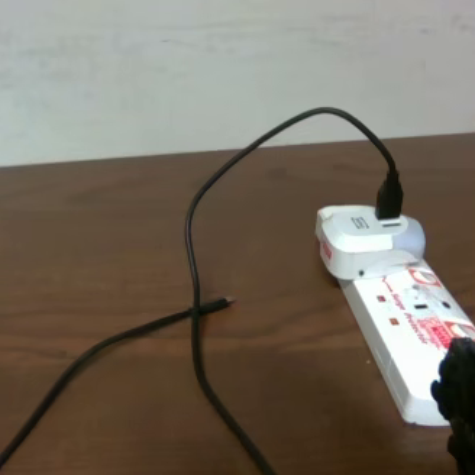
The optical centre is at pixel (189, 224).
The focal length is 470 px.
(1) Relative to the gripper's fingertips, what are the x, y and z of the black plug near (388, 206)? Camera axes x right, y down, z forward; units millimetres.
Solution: (143, -48, 242)
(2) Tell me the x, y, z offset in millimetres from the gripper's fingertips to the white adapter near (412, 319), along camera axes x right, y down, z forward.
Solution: (140, 25, 199)
